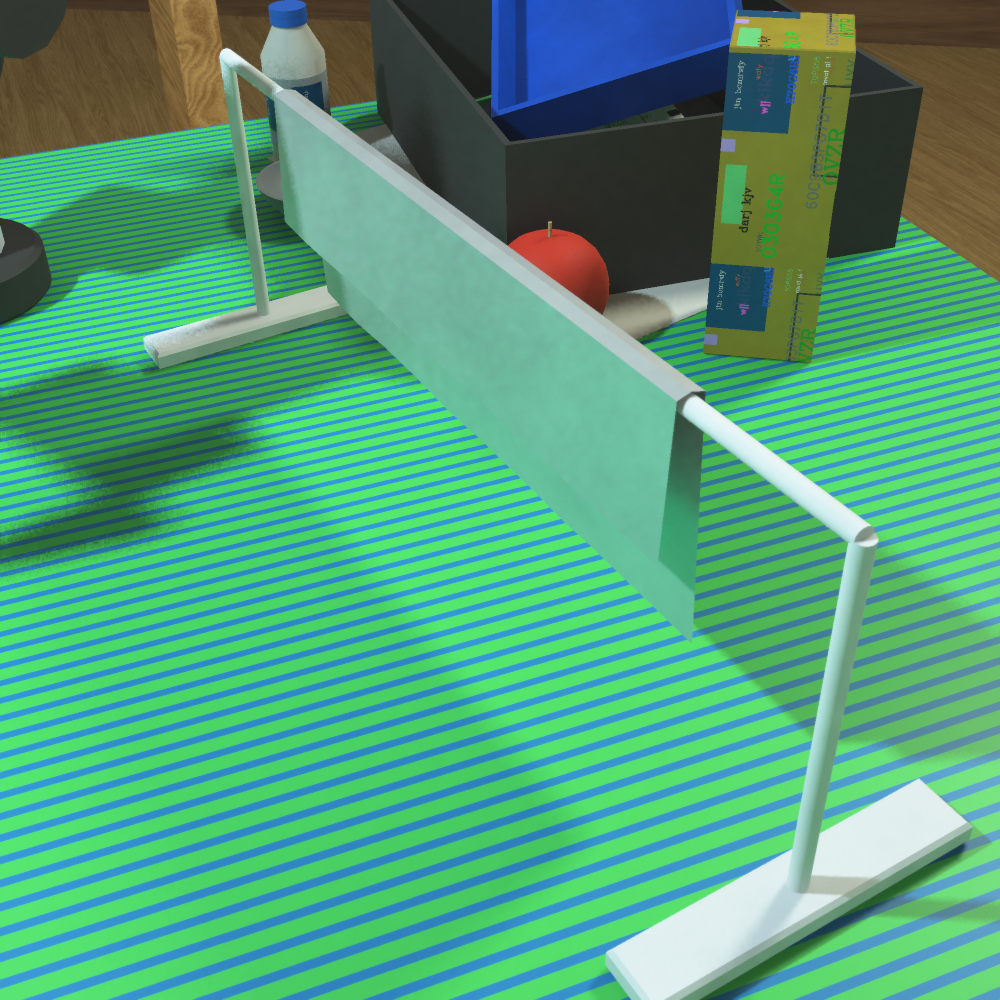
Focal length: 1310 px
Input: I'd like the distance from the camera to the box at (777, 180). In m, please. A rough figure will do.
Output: 0.77m.
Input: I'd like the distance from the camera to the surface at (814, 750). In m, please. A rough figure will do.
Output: 0.46m.
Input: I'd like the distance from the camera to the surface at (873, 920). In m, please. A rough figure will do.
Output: 0.51m.
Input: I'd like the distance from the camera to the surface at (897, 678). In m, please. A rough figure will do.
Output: 0.61m.
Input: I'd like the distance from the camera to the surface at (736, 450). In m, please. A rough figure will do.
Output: 0.44m.
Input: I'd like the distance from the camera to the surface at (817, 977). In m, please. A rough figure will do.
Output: 0.49m.
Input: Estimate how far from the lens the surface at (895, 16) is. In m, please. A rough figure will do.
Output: 3.46m.
